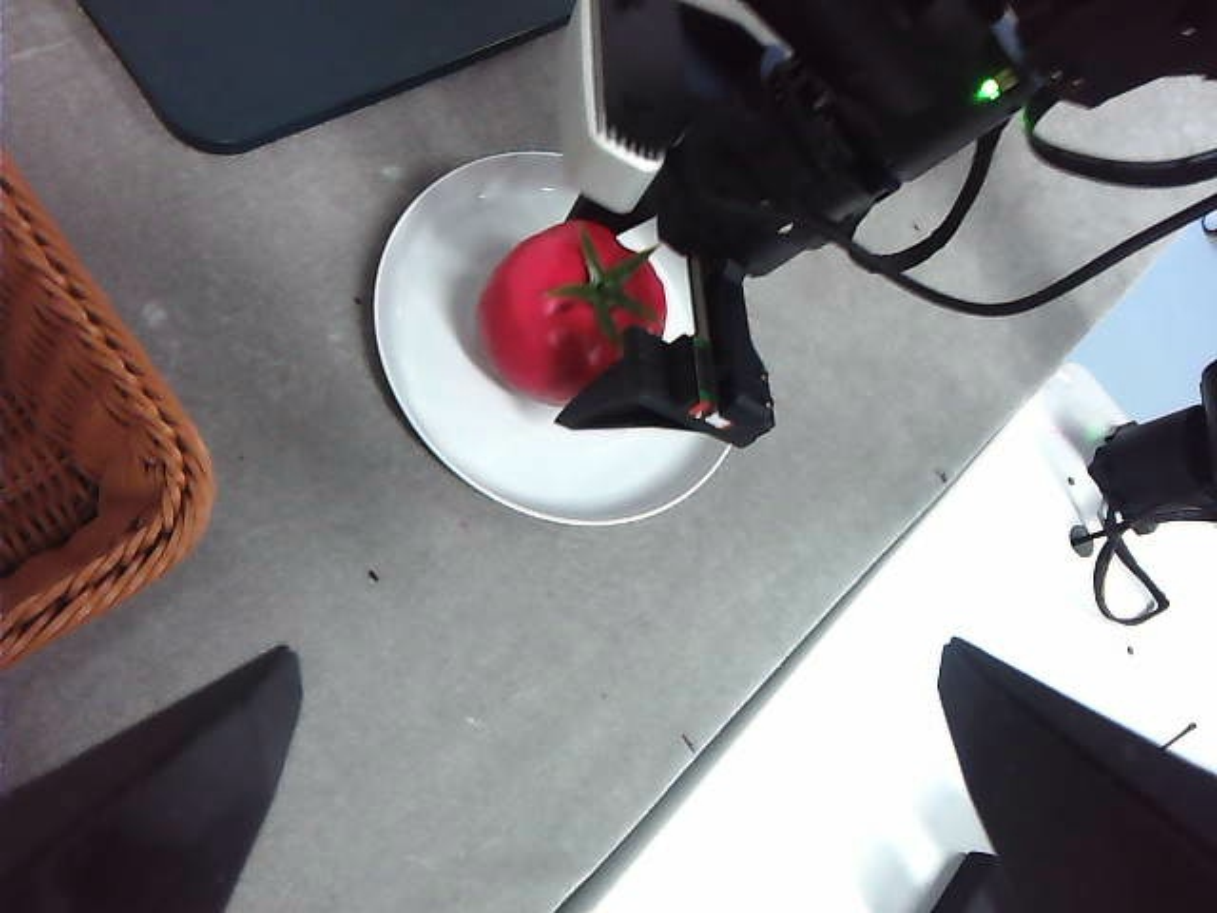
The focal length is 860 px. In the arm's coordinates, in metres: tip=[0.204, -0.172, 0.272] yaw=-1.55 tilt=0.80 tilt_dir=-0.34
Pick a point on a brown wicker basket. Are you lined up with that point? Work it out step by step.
Brown wicker basket: pixel (78, 438)
Where the gripper would land if lowered vertically: (404, 755)
Offset right in the picture ≈ -0.128 m
Offset up in the picture ≈ 0.104 m
Picture right, in the arm's axes = (cos(yaw), sin(yaw)) = (cos(-1.55), sin(-1.55)) = (0.021, -1.000)
Picture up, in the arm's axes = (-sin(yaw), cos(yaw)) = (1.000, 0.021)
Move = offset right × picture right + offset up × picture up = -0.128 × (0.021, -1.000) + 0.104 × (1.000, 0.021) = (0.101, 0.130) m
New position = tip + move = (0.204, -0.172) + (0.101, 0.130) = (0.305, -0.042) m
Length of the move = √(0.101² + 0.130²) = 0.165 m
Lined up (within 0.02 m)? 0.165 ≥ 0.02, so no
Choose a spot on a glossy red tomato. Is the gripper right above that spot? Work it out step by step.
Glossy red tomato: pixel (561, 314)
Where the gripper would land if lowered vertically: (404, 755)
Offset right in the picture ≈ 0.040 m
Offset up in the picture ≈ 0.171 m
Picture right, in the arm's axes = (cos(yaw), sin(yaw)) = (cos(-1.55), sin(-1.55)) = (0.021, -1.000)
Picture up, in the arm's axes = (-sin(yaw), cos(yaw)) = (1.000, 0.021)
Move = offset right × picture right + offset up × picture up = 0.040 × (0.021, -1.000) + 0.171 × (1.000, 0.021) = (0.172, -0.036) m
New position = tip + move = (0.204, -0.172) + (0.172, -0.036) = (0.376, -0.208) m
Length of the move = √(0.172² + (-0.036)²) = 0.176 m
Lined up (within 0.02 m)? 0.176 ≥ 0.02, so no
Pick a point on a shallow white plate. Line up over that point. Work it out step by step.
Shallow white plate: pixel (459, 419)
Where the gripper would land if lowered vertically: (404, 755)
Offset right in the picture ≈ 0.009 m
Offset up in the picture ≈ 0.142 m
Picture right, in the arm's axes = (cos(yaw), sin(yaw)) = (cos(-1.55), sin(-1.55)) = (0.021, -1.000)
Picture up, in the arm's axes = (-sin(yaw), cos(yaw)) = (1.000, 0.021)
Move = offset right × picture right + offset up × picture up = 0.009 × (0.021, -1.000) + 0.142 × (1.000, 0.021) = (0.142, -0.006) m
New position = tip + move = (0.204, -0.172) + (0.142, -0.006) = (0.346, -0.178) m
Length of the move = √(0.142² + (-0.006)²) = 0.142 m
Lined up to begin with (within 0.02 m)? 0.142 ≥ 0.02, so no
